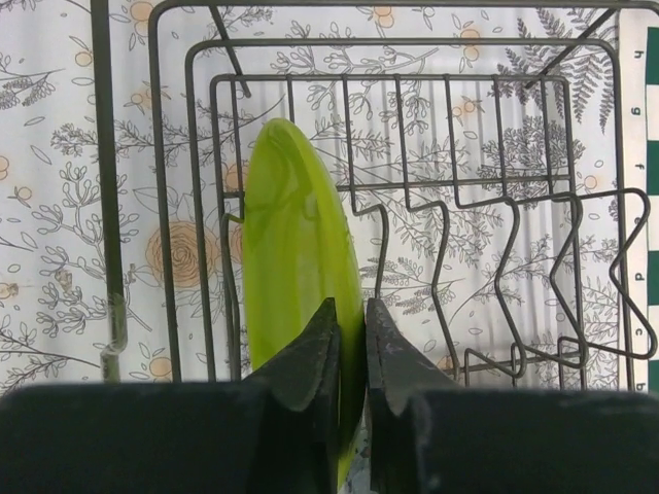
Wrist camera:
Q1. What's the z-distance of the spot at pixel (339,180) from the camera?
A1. Around 26.8 centimetres.

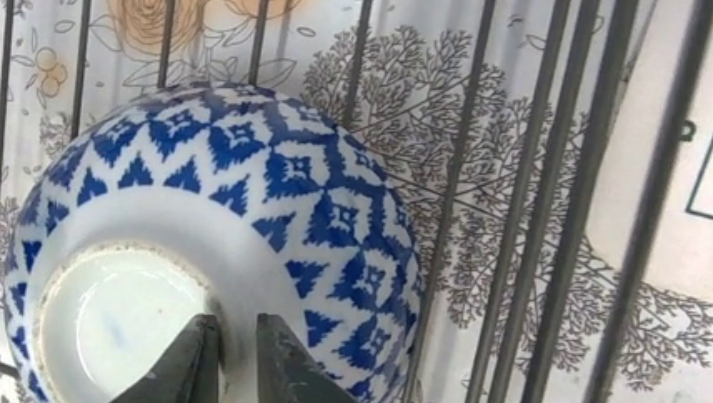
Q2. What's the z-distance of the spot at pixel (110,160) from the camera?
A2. Around 15.8 centimetres.

